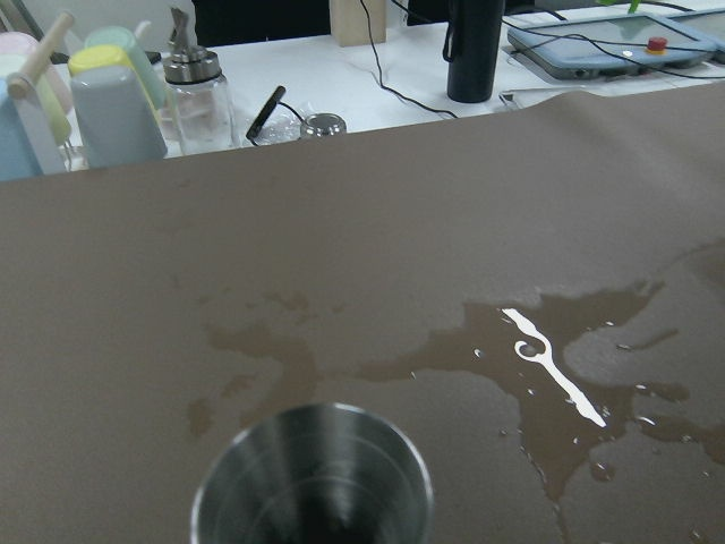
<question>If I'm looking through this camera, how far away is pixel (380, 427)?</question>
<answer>18.0 cm</answer>
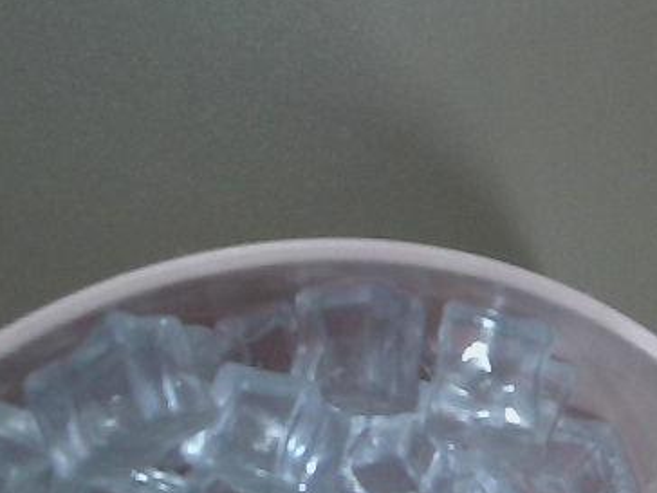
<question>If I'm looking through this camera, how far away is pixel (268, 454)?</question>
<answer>16.6 cm</answer>
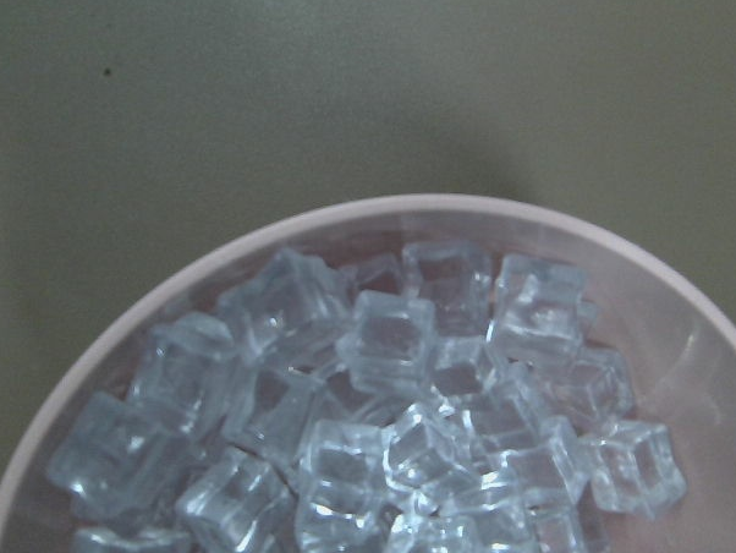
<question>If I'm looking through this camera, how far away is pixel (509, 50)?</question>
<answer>22.1 cm</answer>
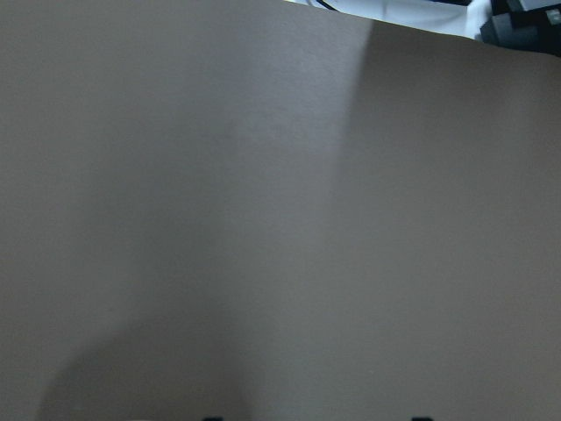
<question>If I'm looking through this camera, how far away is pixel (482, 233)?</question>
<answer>41.7 cm</answer>
